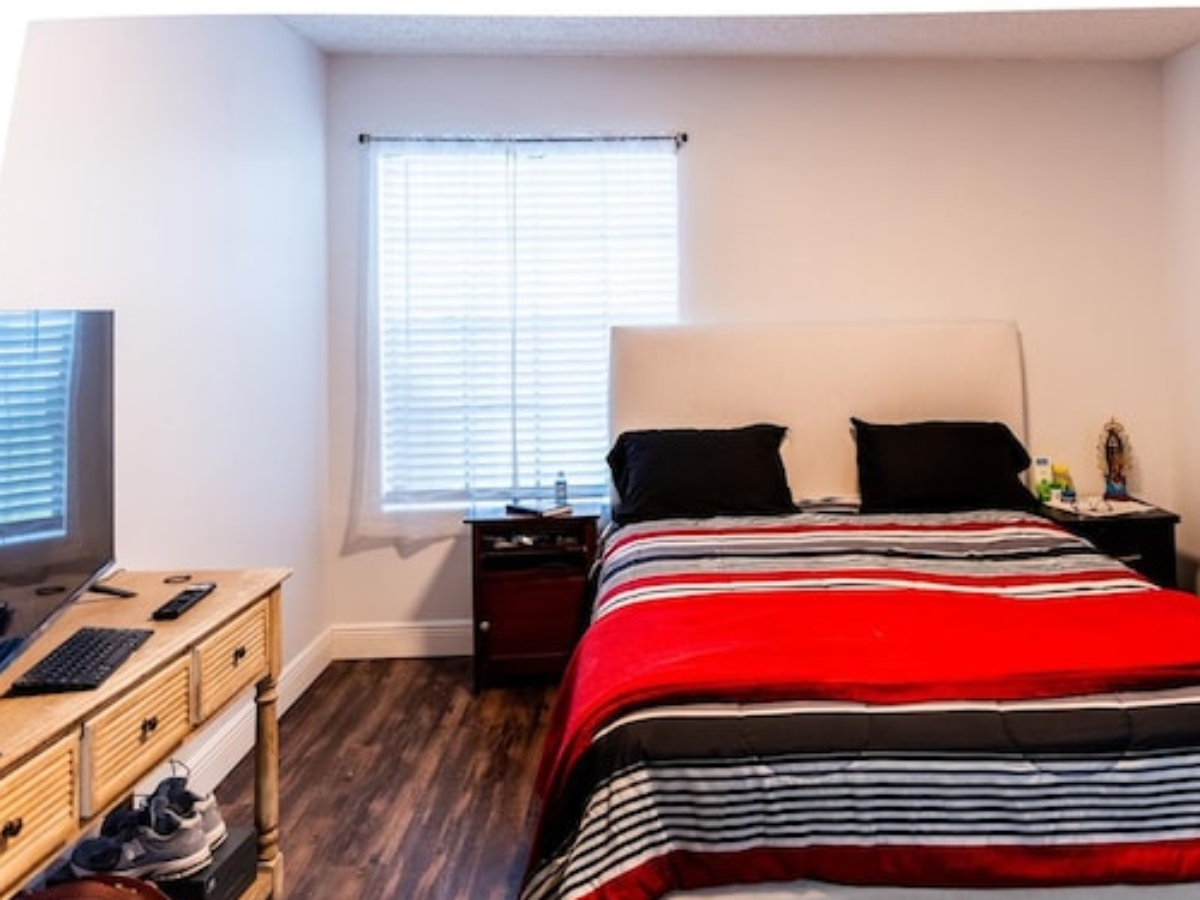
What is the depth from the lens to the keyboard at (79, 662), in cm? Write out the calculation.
Edges: (5, 695), (152, 632)
Physical size across the line of sight ≈ 24.0 cm
Size in pixels = √((152 − 5)² + (695 − 632)²) = 160 px
Focal length ≈ 950 px
Depth = focal length × physical size / size in pixels = 950 × 24.0 / 160 = 142.5 cm
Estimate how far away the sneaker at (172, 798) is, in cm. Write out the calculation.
Edges: (99, 829), (227, 829)
Physical size across the line of sight ≈ 25.5 cm
Size in pixels = 227 − 99 = 128 px
Depth = focal length × physical size / size in pixels = 950 × 25.5 / 128 = 189.3 cm
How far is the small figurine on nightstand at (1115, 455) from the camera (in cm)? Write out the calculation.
Edges: (1111, 419), (1120, 500)
Physical size across the line of sight ≈ 34.4 cm
Size in pixels = √((1120 − 1111)² + (500 − 419)²) = 81 px
Depth = focal length × physical size / size in pixels = 950 × 34.4 / 81 = 403.5 cm
